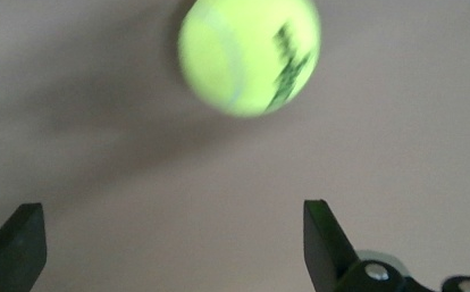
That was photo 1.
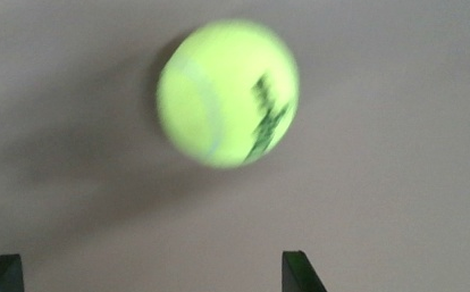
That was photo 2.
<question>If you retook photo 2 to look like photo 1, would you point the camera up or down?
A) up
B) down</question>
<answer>B</answer>
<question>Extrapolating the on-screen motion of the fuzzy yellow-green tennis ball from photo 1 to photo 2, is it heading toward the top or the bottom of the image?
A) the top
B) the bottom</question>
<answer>B</answer>
